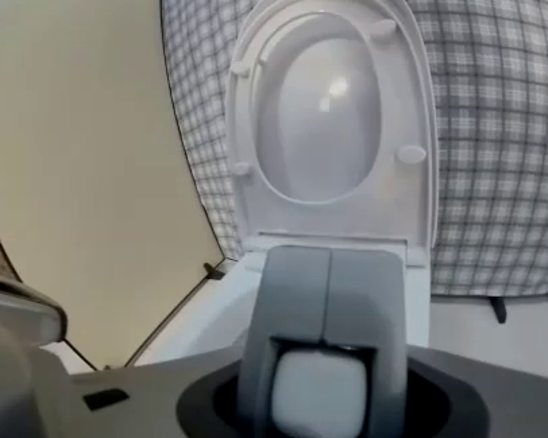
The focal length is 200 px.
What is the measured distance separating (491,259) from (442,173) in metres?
0.357

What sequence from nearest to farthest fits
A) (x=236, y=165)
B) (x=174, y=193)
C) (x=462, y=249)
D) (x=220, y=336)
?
(x=220, y=336) < (x=236, y=165) < (x=462, y=249) < (x=174, y=193)

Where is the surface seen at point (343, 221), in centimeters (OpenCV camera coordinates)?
(11.6, 0.3, 33.0)

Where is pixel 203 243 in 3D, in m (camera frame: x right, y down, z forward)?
(-0.408, 0.133, 1.183)

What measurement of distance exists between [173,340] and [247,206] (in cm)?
28.4

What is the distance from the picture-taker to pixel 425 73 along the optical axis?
197mm

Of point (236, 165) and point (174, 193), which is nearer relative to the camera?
point (236, 165)

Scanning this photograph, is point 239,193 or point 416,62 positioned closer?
point 416,62

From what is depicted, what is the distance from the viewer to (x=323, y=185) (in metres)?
0.379

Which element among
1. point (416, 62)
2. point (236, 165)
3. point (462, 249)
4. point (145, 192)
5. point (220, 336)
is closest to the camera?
point (416, 62)

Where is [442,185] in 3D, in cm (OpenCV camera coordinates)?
(44.2, -10.3, 42.6)

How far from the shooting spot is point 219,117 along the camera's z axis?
0.804 m

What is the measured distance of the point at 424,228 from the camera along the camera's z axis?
253mm

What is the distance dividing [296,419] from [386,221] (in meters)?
0.300

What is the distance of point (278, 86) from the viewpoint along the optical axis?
14.76 inches

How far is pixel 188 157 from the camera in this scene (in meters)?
1.083

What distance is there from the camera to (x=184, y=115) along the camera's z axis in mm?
969

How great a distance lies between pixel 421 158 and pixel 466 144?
324 mm

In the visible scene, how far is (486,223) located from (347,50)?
58.3 cm

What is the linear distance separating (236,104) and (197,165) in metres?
0.747

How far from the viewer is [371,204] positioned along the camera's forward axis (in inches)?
11.48

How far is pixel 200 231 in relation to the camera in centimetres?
117.0
